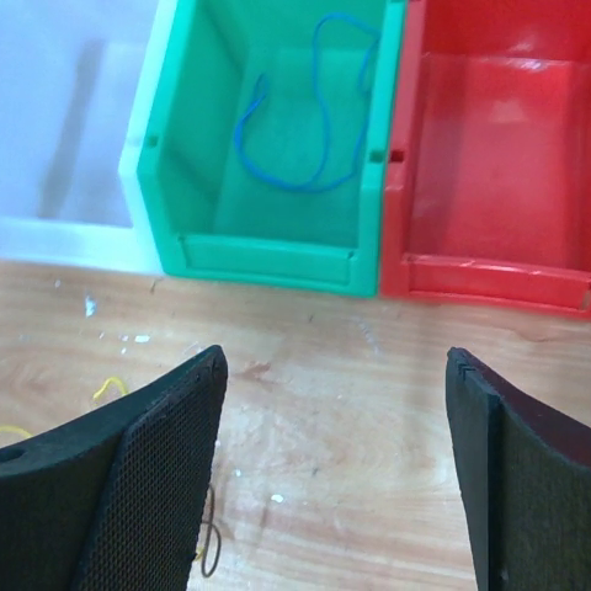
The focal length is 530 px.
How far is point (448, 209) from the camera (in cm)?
31.7
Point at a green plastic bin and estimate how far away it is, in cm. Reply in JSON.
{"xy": [285, 255], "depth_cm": 27.8}
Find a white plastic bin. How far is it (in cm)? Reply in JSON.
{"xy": [24, 147], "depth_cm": 32.7}
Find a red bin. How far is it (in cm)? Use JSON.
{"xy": [525, 193], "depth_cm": 31.5}
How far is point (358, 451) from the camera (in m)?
0.295
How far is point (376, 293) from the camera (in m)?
0.282
